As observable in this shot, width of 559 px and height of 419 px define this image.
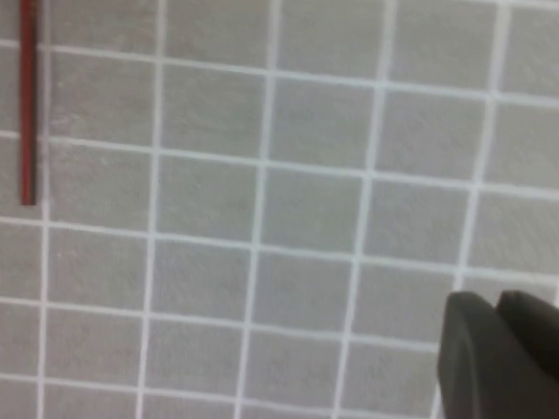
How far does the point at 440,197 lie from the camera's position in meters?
0.266

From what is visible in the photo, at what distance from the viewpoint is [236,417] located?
0.291m

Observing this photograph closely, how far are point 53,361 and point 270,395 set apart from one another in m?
0.109

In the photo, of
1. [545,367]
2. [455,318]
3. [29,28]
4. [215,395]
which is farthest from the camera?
[215,395]

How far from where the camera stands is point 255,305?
10.91 inches

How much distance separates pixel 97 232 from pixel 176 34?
0.319 feet

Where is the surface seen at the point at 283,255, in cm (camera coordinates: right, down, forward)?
(0.2, 2.2, 27.1)

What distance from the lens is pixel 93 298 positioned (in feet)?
0.906

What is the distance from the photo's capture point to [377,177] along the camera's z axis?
0.263m

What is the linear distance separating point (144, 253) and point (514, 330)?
20.4cm

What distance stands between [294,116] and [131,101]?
72 mm

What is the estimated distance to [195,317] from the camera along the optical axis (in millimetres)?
278

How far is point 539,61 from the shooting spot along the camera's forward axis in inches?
9.99

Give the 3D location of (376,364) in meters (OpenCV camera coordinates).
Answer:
(0.047, 0.076, 0.285)

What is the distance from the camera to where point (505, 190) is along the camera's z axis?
0.266 meters

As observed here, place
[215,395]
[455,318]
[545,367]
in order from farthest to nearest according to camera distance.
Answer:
1. [215,395]
2. [455,318]
3. [545,367]

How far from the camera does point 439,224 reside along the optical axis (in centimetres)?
26.9

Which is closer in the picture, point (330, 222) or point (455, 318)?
point (455, 318)

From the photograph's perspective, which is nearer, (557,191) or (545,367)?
(545,367)

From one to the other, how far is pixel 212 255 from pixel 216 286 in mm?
15

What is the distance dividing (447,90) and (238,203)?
10.4 cm

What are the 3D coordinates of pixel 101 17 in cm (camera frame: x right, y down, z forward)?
(-7.6, -8.2, 24.8)

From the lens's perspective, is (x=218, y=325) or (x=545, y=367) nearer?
(x=545, y=367)
